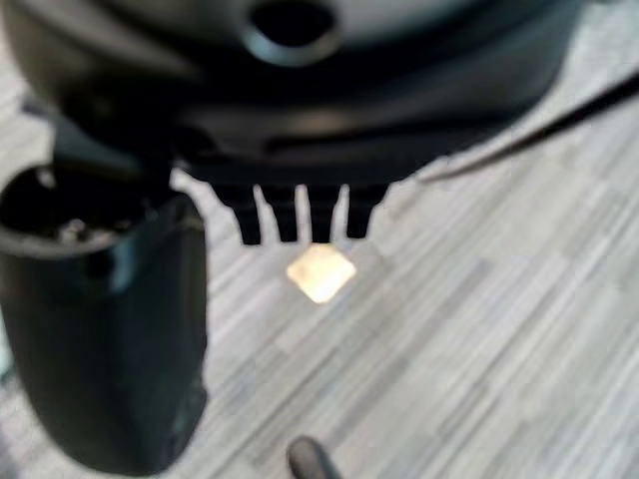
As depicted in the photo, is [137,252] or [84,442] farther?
[84,442]

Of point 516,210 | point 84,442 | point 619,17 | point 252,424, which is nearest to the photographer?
point 84,442

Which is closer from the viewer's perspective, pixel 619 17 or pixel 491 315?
pixel 491 315

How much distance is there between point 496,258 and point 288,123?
79.6 centimetres

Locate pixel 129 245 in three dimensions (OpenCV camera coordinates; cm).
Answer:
(-3.9, -0.1, 6.3)

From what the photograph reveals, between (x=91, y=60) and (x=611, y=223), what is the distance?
1.042 meters

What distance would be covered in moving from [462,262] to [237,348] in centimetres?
55.6

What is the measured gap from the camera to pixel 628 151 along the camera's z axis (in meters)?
0.822

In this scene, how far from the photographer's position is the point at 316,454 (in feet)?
1.865

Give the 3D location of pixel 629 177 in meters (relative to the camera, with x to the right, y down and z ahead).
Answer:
(0.827, -0.193, 0.793)

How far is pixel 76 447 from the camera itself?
88mm

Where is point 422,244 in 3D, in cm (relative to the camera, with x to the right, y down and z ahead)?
(25.4, -1.1, 73.7)

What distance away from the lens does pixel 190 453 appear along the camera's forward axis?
0.588 m

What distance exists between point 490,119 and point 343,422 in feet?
2.141

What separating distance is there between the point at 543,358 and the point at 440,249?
312mm

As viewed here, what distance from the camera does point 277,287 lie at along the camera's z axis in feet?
2.313

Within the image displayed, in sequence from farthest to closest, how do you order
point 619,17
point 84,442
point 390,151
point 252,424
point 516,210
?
point 619,17 → point 516,210 → point 252,424 → point 84,442 → point 390,151

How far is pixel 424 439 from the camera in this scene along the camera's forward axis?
1.948 feet

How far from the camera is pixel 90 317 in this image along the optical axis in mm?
64

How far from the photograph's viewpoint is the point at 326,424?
0.595m

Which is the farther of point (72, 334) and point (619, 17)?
point (619, 17)

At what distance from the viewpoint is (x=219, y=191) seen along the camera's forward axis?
0.322 feet
